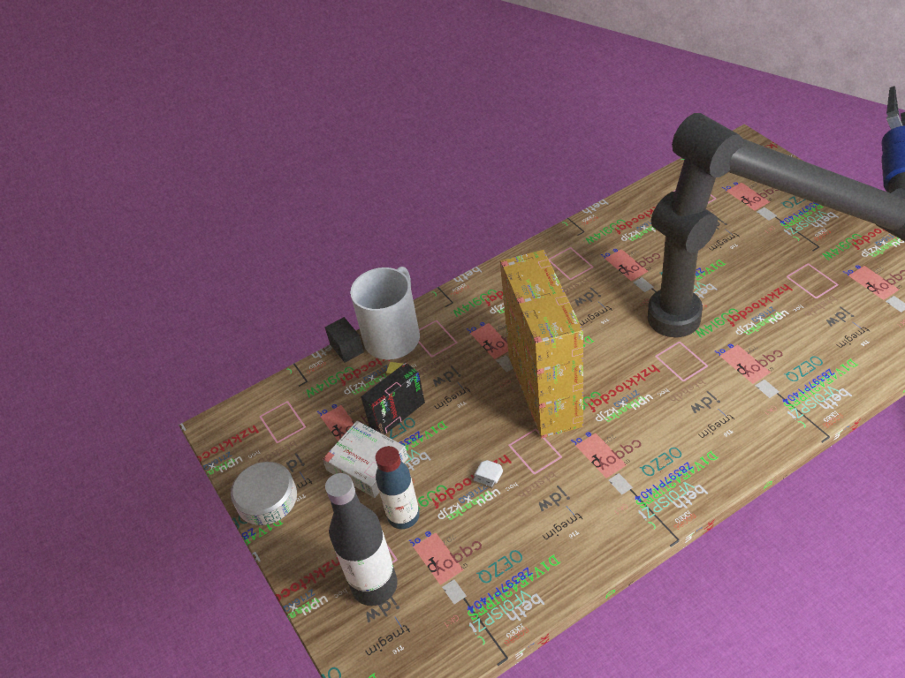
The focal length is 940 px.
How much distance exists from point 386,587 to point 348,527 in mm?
144

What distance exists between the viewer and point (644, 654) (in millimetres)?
1926

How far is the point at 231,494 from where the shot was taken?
1275 mm

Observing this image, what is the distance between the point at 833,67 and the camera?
3.054 m

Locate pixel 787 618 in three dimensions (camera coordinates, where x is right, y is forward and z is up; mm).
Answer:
(692, 1945, -577)

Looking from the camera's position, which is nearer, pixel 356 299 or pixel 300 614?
pixel 300 614

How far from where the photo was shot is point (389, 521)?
4.100 ft

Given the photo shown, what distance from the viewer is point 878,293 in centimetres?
143.3

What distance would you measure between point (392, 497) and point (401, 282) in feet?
1.224

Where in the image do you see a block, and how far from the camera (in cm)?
[344, 339], 143.1 cm

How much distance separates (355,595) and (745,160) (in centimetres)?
74.3

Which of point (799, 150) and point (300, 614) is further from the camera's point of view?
point (799, 150)

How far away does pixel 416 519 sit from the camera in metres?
1.251

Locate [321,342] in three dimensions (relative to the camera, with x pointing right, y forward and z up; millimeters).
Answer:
(-362, 2599, -9)

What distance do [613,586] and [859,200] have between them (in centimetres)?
61.6

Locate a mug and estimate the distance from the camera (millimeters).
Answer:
[390, 323], 1390 millimeters

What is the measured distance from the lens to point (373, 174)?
306.9 cm

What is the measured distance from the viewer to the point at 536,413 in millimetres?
1310

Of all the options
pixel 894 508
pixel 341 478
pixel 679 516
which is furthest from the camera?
pixel 894 508
